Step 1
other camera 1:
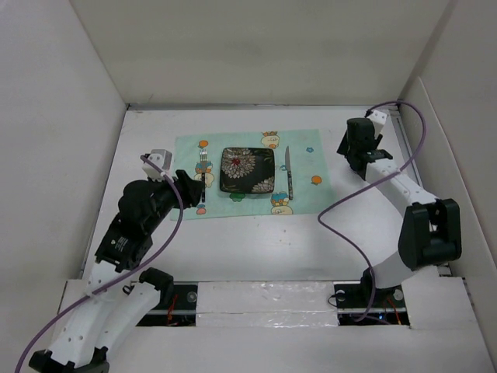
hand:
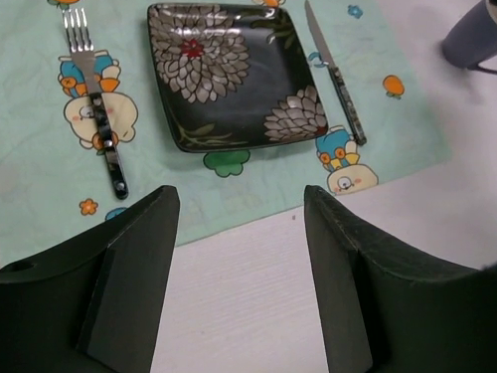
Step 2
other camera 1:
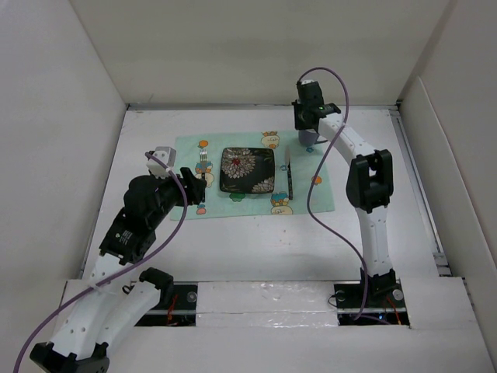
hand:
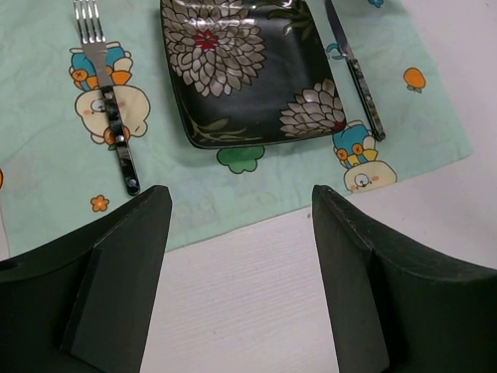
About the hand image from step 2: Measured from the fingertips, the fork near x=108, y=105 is 28.2 cm away.
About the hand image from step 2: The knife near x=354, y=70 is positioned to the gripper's right.
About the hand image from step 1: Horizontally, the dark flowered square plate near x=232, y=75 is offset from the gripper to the left.
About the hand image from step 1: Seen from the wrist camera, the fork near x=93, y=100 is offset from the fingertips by 16.0 cm to the left.
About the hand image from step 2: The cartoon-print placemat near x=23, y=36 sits 35.7 cm from the gripper's fingertips.
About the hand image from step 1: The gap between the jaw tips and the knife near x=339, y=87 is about 40.7 cm.
